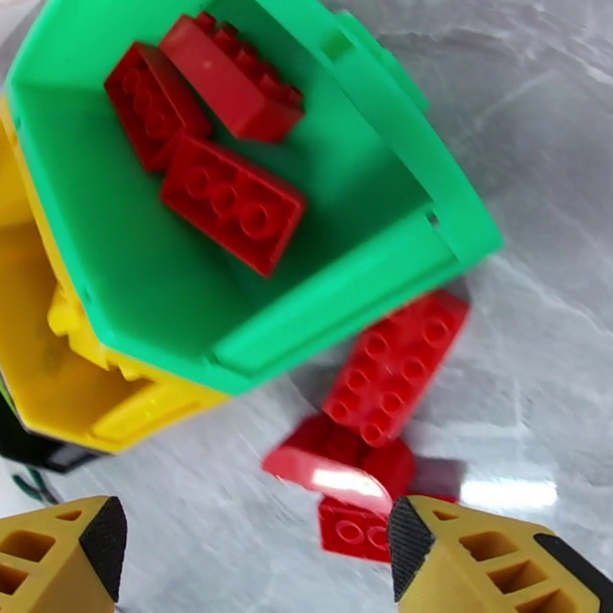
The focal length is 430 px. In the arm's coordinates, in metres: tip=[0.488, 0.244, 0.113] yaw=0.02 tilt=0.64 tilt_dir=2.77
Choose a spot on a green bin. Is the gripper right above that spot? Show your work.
Green bin: at (444, 252)
Going straight down, the gripper lands at: (377, 399)
Error right in the image ≈ 0.022 m
Error up in the image ≈ 0.058 m
Image right, in the arm's axes = (cos(yaw), sin(yaw)) = (cos(0.02), sin(0.02)) = (1.000, 0.020)
Image up, in the arm's axes = (-sin(yaw), cos(yaw)) = (-0.020, 1.000)
Move = error right × image right + error up × image up = 0.022 × (1.000, 0.020) + 0.058 × (-0.020, 1.000) = (0.021, 0.058) m
New position = tip + move = (0.488, 0.244) + (0.021, 0.058) = (0.509, 0.302) m
Length of the move = √(0.021² + 0.058²) = 0.062 m
Lined up (within 0.02 m)? 0.062 ≥ 0.02, so no
